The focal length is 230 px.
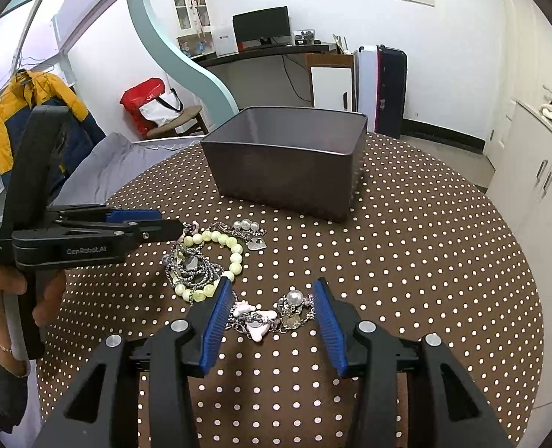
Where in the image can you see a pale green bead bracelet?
(236, 258)

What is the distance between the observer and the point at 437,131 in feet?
5.276

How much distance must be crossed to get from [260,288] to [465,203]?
22.9cm

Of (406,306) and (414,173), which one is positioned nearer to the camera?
(406,306)

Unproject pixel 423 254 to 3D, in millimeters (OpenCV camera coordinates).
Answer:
(120, 24, 159)

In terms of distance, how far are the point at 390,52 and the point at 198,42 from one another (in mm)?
1590

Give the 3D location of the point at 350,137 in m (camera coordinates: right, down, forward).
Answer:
(0.078, -0.092, 0.223)

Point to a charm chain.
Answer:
(272, 316)

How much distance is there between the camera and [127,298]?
0.543 feet

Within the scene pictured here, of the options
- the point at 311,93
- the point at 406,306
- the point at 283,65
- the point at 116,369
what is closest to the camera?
the point at 116,369

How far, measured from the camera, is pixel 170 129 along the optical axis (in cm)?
133.3

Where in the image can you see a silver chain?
[194,270]

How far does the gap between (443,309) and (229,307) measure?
0.145 metres

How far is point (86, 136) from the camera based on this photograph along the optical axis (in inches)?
36.61

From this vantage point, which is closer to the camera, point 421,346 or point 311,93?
point 421,346

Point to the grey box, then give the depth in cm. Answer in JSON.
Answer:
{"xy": [291, 170], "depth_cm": 17.8}

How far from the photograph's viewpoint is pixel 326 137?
23.8 centimetres

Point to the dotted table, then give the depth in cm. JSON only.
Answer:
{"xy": [440, 263], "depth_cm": 15.0}

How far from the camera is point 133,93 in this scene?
4.086 ft

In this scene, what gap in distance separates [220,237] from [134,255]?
9.7cm

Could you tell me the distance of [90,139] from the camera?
96.6 cm

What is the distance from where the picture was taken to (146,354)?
0.063 m
